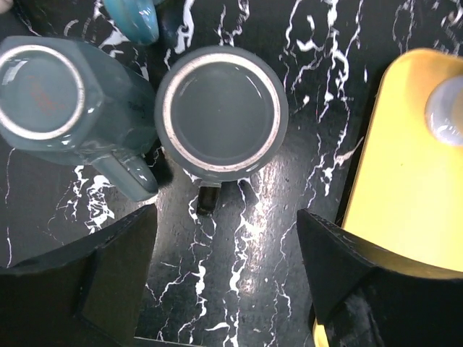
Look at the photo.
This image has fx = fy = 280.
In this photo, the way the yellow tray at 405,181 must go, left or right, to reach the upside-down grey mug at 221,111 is left.
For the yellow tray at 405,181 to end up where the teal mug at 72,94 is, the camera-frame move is 24.5 cm left, 4.6 cm up and 12.6 cm back.
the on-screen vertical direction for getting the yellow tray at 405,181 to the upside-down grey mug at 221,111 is up
